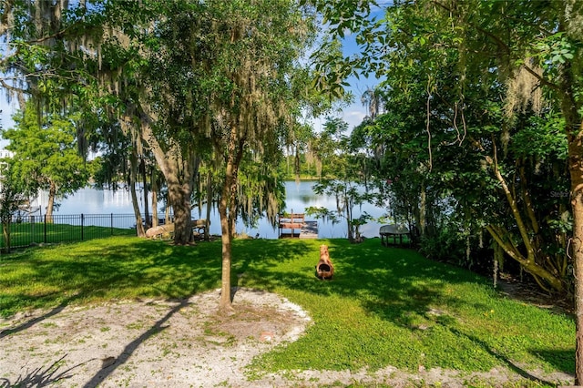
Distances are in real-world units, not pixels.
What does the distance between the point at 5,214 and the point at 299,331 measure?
12.0 m

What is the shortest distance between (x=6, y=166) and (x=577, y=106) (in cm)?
2865

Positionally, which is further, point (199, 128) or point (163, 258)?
point (163, 258)

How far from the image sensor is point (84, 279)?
8.57 m

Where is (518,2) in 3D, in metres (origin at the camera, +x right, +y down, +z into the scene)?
(1.98, -1.67, 3.04)

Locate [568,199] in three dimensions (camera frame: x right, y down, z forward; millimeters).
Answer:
(5338, 96, 6707)

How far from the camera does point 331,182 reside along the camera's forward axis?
57.8ft

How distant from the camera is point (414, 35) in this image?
414cm

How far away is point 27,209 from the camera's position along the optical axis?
21328mm

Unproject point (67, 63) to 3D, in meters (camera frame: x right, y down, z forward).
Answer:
(-4.31, -2.52, 6.71)

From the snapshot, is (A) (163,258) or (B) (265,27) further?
(A) (163,258)

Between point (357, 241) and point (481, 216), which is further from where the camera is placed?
point (357, 241)

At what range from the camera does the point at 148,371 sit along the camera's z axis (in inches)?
167

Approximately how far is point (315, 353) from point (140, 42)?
19.4 feet

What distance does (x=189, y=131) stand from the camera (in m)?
6.97

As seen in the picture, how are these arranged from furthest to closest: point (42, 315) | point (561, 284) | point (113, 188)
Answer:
point (113, 188) > point (561, 284) > point (42, 315)

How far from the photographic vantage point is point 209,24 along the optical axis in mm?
6324

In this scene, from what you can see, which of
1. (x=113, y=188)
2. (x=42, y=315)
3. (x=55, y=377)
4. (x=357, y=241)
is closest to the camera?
(x=55, y=377)

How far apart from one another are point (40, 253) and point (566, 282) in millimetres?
14728

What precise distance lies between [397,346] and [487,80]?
12.2ft

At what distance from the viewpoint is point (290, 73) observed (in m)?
6.70

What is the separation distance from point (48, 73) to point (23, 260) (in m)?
7.54

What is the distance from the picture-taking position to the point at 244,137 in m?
6.66
